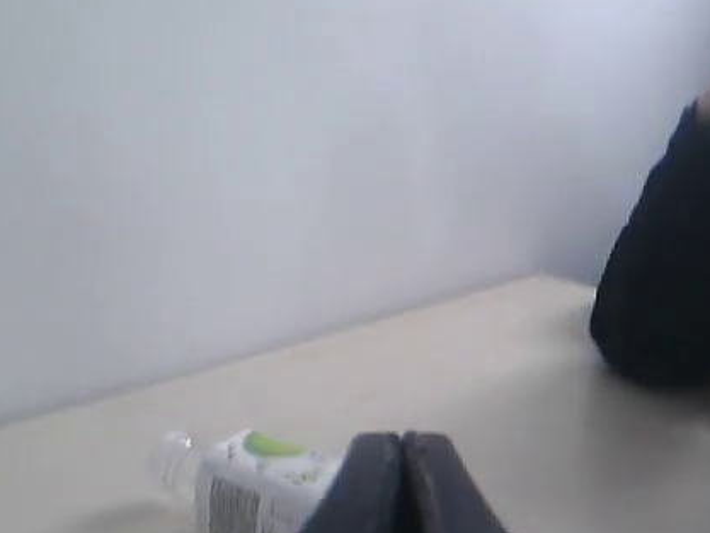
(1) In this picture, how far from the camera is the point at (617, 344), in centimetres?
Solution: The depth is 78.0 centimetres.
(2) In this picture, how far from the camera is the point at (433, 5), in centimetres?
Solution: The depth is 90.1 centimetres.
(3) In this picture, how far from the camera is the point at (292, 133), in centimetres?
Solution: The depth is 81.7 centimetres.
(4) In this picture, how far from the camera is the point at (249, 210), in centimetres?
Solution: The depth is 80.7 centimetres.
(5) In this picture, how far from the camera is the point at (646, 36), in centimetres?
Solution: The depth is 122.3 centimetres.
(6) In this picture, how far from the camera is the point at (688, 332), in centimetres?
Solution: The depth is 74.7 centimetres.
